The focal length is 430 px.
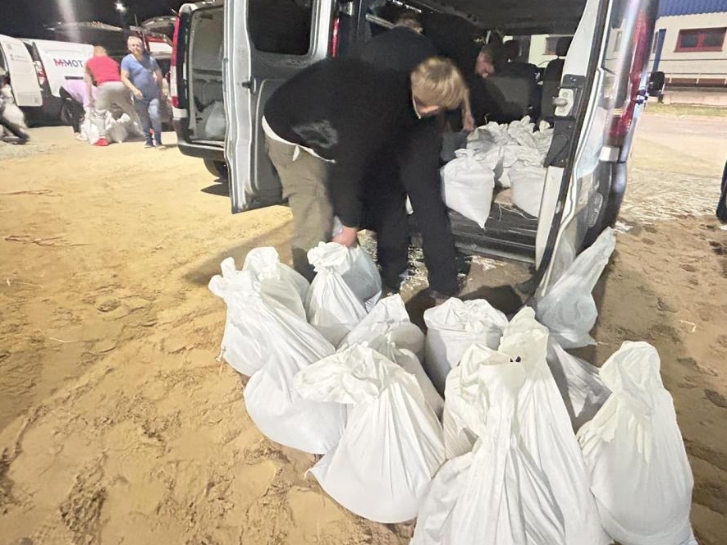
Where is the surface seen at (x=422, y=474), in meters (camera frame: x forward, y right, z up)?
(1.26, 0.17, -0.56)

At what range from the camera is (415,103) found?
1993 millimetres

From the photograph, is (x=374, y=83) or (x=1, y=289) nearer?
(x=374, y=83)

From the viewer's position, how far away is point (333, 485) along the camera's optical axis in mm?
1394

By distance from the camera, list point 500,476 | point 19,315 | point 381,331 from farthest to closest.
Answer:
point 19,315
point 381,331
point 500,476

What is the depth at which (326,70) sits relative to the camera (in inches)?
75.8

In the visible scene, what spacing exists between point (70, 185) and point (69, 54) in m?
4.99

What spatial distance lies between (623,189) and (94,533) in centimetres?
343

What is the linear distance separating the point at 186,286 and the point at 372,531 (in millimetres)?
1893

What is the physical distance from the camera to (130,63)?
6290 mm

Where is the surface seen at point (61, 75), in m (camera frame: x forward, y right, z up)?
(7.93, -5.48, 3.64)

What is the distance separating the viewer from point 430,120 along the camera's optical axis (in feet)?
7.04

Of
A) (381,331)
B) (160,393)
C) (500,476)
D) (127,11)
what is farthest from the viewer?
(127,11)

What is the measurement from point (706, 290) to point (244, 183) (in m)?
2.99

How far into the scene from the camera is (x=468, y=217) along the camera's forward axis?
2693 mm

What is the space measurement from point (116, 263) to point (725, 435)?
11.2 feet

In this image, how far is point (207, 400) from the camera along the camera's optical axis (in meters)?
1.87

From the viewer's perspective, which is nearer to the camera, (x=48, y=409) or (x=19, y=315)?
(x=48, y=409)

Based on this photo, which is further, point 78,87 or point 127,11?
point 127,11

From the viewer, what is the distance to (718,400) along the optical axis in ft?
5.93

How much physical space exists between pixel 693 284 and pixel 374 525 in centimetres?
264

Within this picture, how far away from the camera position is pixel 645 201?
4360 millimetres

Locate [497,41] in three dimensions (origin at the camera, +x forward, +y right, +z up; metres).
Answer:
(4.45, 1.50, 2.57)
